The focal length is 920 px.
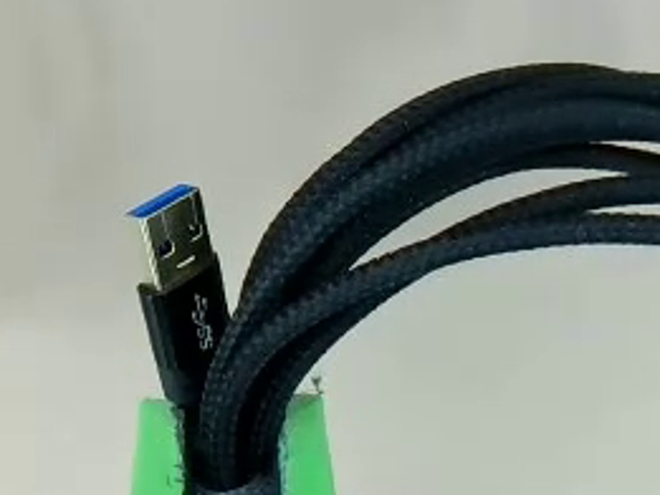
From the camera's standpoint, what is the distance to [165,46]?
0.307m

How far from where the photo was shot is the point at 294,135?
31.9cm

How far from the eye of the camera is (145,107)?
30.9 cm

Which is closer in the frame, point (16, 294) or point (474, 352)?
point (16, 294)

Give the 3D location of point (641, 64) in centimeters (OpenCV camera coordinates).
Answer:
(12.1, -7.1, 33.8)

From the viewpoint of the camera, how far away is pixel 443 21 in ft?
1.057

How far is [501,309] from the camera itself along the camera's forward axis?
34.2 centimetres

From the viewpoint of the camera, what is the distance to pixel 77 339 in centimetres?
31.6

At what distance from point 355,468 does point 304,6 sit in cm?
17.1

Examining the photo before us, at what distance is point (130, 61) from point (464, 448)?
0.190m

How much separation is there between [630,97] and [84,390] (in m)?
0.235

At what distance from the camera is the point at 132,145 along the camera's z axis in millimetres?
310

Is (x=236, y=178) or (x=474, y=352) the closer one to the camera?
(x=236, y=178)

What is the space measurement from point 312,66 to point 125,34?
66mm

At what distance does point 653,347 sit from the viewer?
355 mm

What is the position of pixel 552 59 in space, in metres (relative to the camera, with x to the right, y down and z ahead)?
(0.085, -0.071, 0.337)

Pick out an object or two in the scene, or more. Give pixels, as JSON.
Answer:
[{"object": "black cable", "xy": [618, 311]}]
